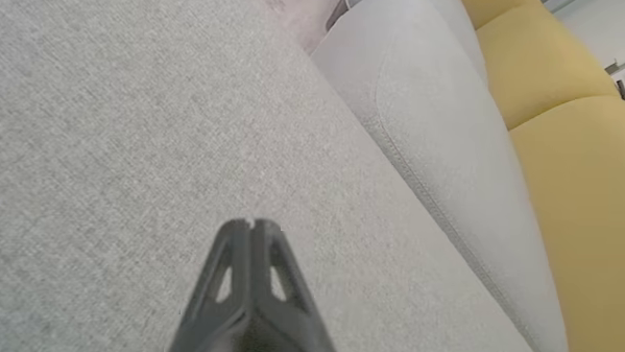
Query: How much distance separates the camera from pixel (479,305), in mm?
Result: Pixel (479,305) sits about 422 mm away.
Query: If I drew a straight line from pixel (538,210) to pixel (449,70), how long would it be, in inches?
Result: 18.1 in
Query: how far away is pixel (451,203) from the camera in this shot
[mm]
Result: I'd estimate 673 mm.
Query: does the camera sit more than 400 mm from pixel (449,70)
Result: yes
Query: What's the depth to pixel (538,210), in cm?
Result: Close to 127.8 cm.
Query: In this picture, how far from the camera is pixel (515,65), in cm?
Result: Around 206.4 cm.
